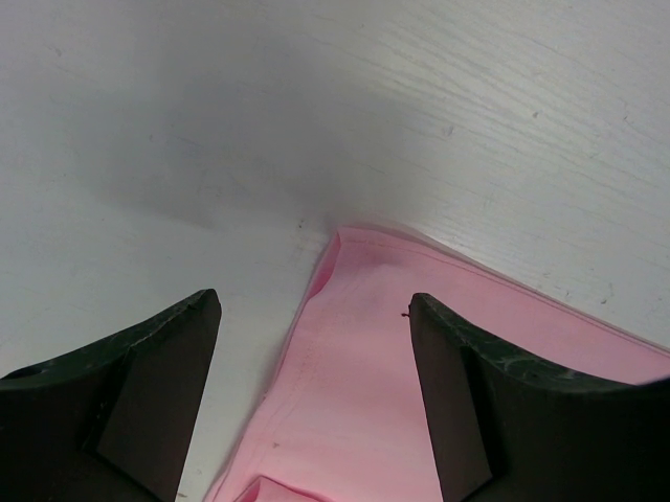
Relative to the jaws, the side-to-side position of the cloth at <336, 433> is 11 mm right.
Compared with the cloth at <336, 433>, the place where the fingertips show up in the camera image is higher.
